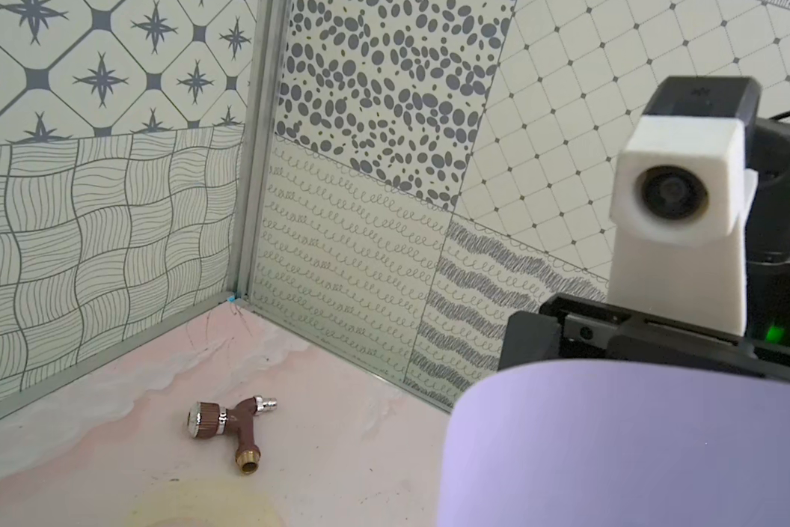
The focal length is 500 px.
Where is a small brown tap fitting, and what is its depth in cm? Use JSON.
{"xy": [211, 421], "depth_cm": 58.9}
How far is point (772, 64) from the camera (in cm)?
56.9
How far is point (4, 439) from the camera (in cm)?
52.4
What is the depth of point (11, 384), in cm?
58.1
